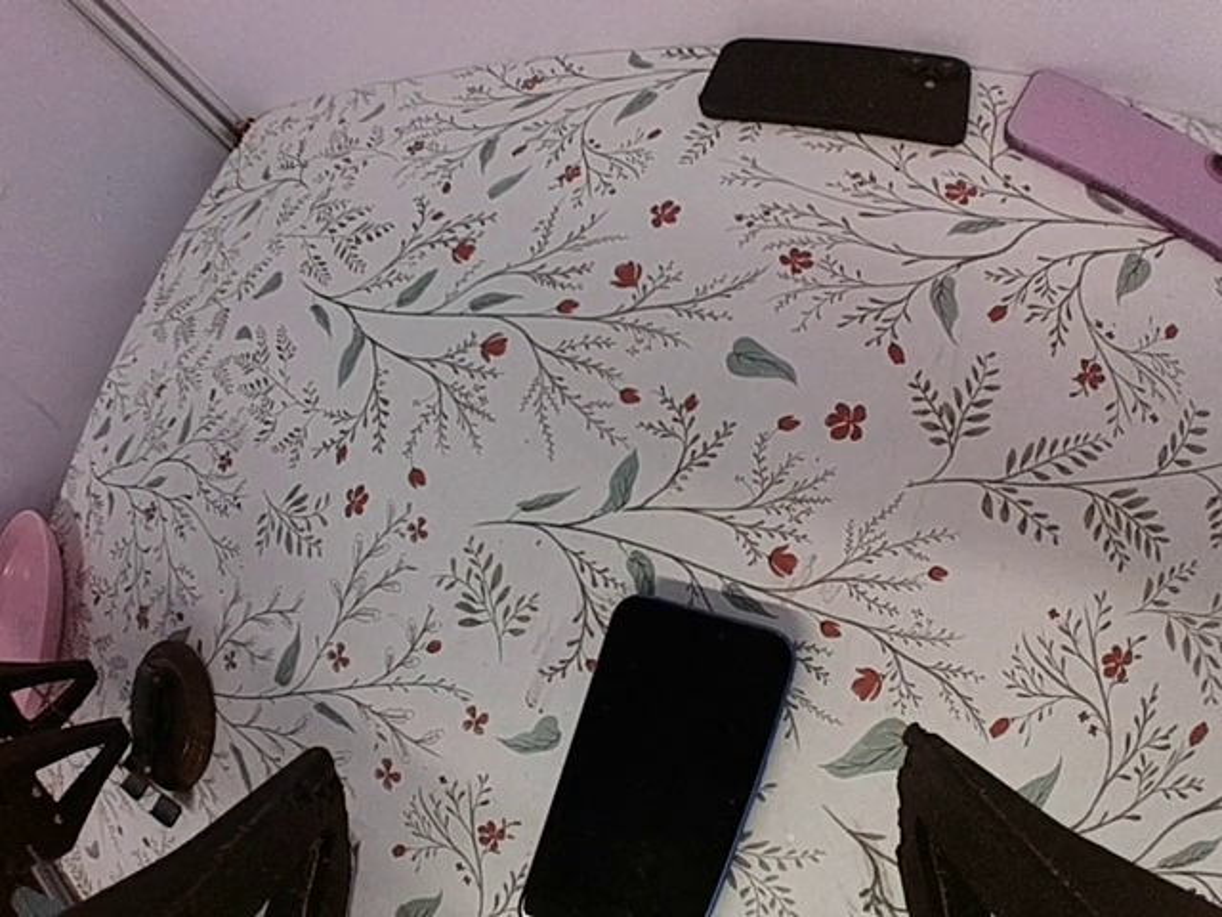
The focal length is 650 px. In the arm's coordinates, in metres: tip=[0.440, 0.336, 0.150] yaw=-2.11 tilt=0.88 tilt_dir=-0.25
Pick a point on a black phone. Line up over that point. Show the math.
Black phone: at (808, 85)
Going straight down, the gripper lands at: (744, 741)
Error right in the image ≈ 0.070 m
Error up in the image ≈ 0.311 m
Image right, in the arm's axes = (cos(yaw), sin(yaw)) = (cos(-2.11), sin(-2.11)) = (-0.513, -0.858)
Image up, in the arm's axes = (-sin(yaw), cos(yaw)) = (0.858, -0.513)
Move = error right * image right + error up * image up = 0.070 * (-0.513, -0.858) + 0.311 * (0.858, -0.513) = (0.231, -0.220) m
Target = tip + move = (0.440, 0.336) + (0.231, -0.220) = (0.671, 0.116) m
Length of the move = sqrt(0.231^2 + (-0.220)^2) = 0.319 m
Already lined up (within 0.02 m)? 0.319 >= 0.02, so no
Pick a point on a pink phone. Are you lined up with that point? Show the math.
Pink phone: at (1066, 125)
Going straight down, the gripper lands at: (744, 741)
Error right in the image ≈ 0.199 m
Error up in the image ≈ 0.255 m
Image right, in the arm's axes = (cos(yaw), sin(yaw)) = (cos(-2.11), sin(-2.11)) = (-0.513, -0.858)
Image up, in the arm's axes = (-sin(yaw), cos(yaw)) = (0.858, -0.513)
Move = error right * image right + error up * image up = 0.199 * (-0.513, -0.858) + 0.255 * (0.858, -0.513) = (0.117, -0.302) m
Target = tip + move = (0.440, 0.336) + (0.117, -0.302) = (0.557, 0.034) m
Length of the move = sqrt(0.117^2 + (-0.302)^2) = 0.324 m
Lined up (within 0.02 m)? 0.324 >= 0.02, so no
